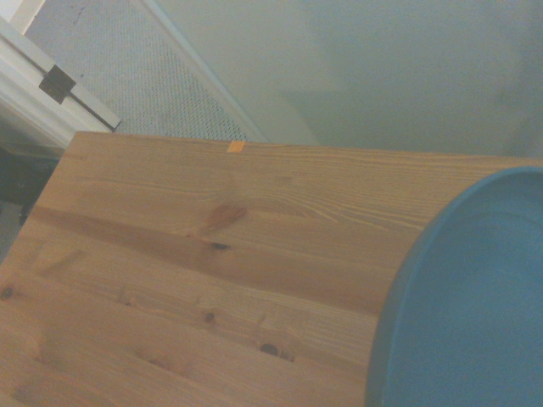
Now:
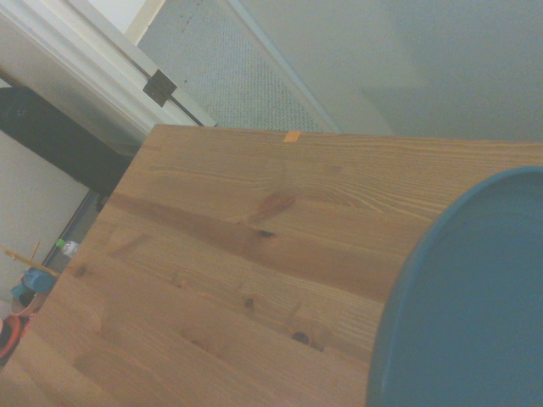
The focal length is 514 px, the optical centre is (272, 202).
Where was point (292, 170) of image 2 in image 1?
[240, 180]
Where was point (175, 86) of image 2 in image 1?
[74, 83]
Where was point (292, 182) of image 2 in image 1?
[242, 193]
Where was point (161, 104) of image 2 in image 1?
[60, 101]
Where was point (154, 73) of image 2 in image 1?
[51, 68]
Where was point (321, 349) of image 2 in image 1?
[292, 359]
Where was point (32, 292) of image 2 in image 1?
out of view
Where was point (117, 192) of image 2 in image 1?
[40, 205]
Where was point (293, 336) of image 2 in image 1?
[261, 348]
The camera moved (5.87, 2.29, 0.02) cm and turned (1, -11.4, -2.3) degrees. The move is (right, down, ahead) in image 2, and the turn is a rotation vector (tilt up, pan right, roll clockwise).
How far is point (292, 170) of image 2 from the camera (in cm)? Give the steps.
Match in image 1: (240, 180)
Lens distortion: small
Without the rotation = (240, 180) rotated by (-1, 11.4, 2.3) degrees = (343, 190)
Disparity in x = 343 - 292 = 51 px
Pixels from centre = 343 - 272 = 71 px
Depth = (focal length * move right - pixels from centre * move ahead) / disparity = (514 * 5.87 - 71 * 0.02) / 51 = (3017.18 - 1.42) / 51 = 3015.76 / 51 = 59.1 cm
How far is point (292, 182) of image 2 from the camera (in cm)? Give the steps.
Match in image 1: (242, 193)
Lens distortion: small
Without the rotation = (242, 193) rotated by (-1, 11.4, 2.3) degrees = (345, 203)
Disparity in x = 345 - 292 = 53 px
Pixels from centre = 345 - 272 = 73 px
Depth = (focal length * move right - pixels from centre * move ahead) / disparity = (514 * 5.87 - 73 * 0.02) / 53 = (3017.18 - 1.46) / 53 = 3015.72 / 53 = 56.9 cm
